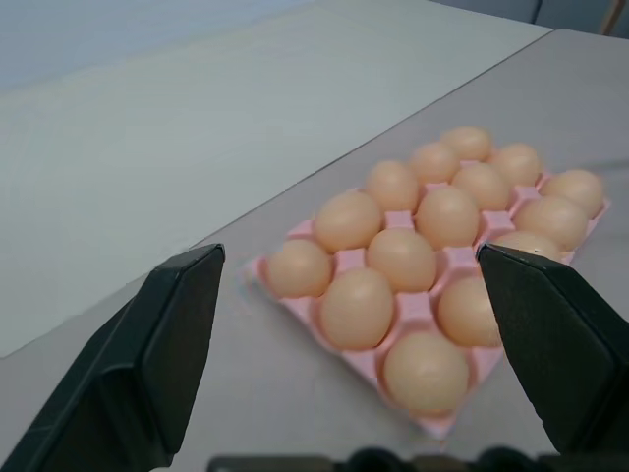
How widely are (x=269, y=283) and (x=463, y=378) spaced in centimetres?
10.9

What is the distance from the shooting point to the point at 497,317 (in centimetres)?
9.5

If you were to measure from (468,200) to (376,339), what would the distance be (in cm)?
11.1

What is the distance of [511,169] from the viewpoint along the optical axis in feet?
0.925

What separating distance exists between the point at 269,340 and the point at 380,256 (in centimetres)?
7.7

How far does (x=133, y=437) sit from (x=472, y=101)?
46.8 cm

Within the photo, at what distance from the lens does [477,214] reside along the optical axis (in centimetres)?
23.9

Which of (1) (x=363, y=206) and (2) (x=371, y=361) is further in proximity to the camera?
(1) (x=363, y=206)

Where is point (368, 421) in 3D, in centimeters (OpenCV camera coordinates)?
(2.5, 8.6, 18.1)

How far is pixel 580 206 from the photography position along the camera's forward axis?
0.257m

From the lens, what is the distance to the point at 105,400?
0.059 meters

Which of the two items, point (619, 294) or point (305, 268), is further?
point (619, 294)

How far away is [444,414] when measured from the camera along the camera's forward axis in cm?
17.2

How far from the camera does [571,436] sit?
6.8 cm

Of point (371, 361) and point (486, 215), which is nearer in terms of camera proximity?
point (371, 361)

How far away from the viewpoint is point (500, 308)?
0.095 m

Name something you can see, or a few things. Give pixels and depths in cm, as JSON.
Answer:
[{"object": "carton", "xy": [412, 306], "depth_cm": 19.7}]

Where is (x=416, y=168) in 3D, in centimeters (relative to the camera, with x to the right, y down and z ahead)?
(7.4, -5.1, 28.1)
